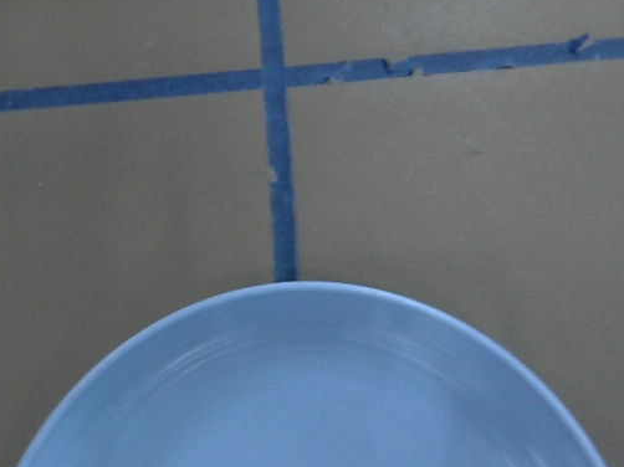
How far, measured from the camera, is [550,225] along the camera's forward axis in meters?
0.221

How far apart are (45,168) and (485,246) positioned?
0.181 metres

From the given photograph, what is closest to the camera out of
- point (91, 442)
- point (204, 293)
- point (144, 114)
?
point (91, 442)

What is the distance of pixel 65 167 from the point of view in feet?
0.789

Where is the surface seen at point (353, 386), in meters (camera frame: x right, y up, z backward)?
(0.015, -0.056, -0.207)

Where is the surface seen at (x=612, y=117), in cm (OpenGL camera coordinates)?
(12.2, 4.7, -23.1)

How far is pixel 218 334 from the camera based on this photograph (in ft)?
0.669

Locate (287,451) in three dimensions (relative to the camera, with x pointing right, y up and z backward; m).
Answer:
(-0.009, -0.078, -0.204)

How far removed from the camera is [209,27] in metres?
0.253

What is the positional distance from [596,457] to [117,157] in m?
0.208

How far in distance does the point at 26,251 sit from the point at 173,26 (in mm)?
113

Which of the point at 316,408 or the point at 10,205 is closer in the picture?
the point at 316,408

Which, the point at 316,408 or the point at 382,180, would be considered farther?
the point at 382,180

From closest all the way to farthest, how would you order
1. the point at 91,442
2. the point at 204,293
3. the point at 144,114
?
the point at 91,442
the point at 204,293
the point at 144,114

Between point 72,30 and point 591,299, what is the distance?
0.244 m

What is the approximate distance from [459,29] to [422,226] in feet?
0.296

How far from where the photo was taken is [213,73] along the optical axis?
0.247 m

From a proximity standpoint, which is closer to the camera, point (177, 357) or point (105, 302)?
point (177, 357)

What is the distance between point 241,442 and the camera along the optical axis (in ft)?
0.674

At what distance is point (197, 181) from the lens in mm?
235

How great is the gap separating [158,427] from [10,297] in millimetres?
80

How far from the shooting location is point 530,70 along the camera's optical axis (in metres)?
0.239

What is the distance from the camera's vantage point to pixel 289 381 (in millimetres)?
209
